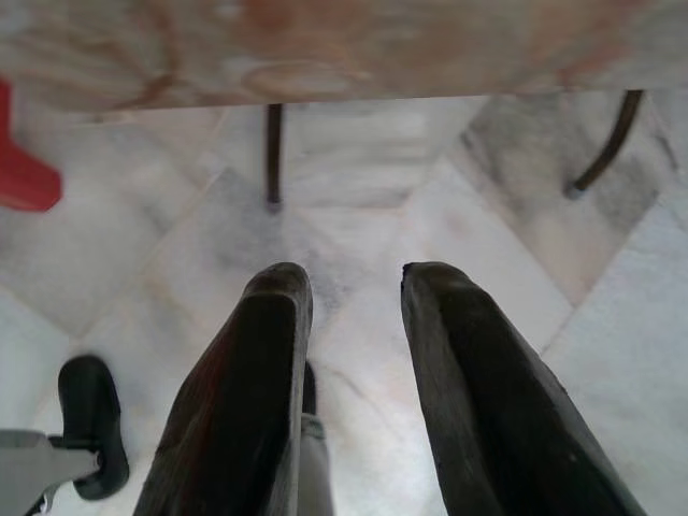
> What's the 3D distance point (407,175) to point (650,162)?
15.4 inches
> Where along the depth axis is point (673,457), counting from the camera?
25.9 inches
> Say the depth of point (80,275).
25.1 inches
